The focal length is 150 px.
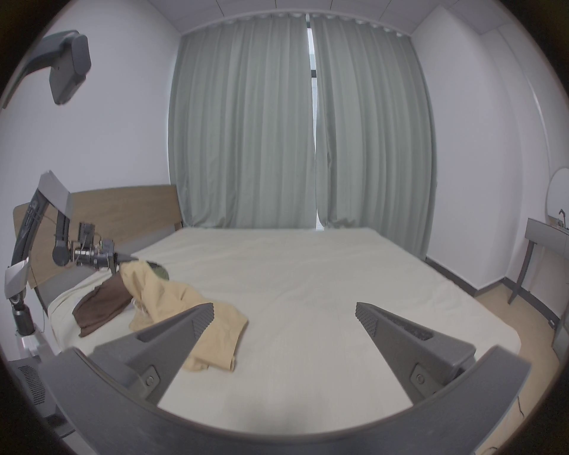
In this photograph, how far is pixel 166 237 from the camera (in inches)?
47.03

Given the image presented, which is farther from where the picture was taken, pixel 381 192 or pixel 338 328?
pixel 381 192

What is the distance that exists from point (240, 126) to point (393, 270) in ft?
5.397

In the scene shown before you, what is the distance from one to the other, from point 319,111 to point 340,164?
53.3 centimetres

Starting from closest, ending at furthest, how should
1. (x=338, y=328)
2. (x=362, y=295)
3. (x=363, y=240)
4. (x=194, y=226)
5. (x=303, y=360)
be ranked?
1. (x=303, y=360)
2. (x=338, y=328)
3. (x=362, y=295)
4. (x=363, y=240)
5. (x=194, y=226)

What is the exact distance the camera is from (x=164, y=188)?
124.5cm

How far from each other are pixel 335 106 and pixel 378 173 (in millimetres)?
745

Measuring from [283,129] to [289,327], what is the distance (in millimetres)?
1455

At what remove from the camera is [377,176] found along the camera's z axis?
1294 millimetres

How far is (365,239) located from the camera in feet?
3.661

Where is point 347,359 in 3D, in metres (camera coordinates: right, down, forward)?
(0.151, 0.312, 0.279)

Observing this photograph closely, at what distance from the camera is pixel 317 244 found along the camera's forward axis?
105.3 cm

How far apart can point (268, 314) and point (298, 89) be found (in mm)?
1738

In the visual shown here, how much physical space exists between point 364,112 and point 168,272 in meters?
1.965

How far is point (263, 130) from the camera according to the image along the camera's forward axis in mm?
1249

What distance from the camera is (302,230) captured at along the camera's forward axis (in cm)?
139.5

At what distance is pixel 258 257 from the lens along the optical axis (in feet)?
2.852

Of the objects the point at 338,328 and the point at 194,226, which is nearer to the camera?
the point at 338,328

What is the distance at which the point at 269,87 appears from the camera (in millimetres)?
1134

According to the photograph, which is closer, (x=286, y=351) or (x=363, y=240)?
(x=286, y=351)

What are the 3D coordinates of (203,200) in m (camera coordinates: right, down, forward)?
(-0.830, -0.281, 1.468)

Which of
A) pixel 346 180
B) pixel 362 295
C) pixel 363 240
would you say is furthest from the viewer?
pixel 346 180

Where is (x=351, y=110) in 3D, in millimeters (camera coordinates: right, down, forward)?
(617, -1078, 1122)
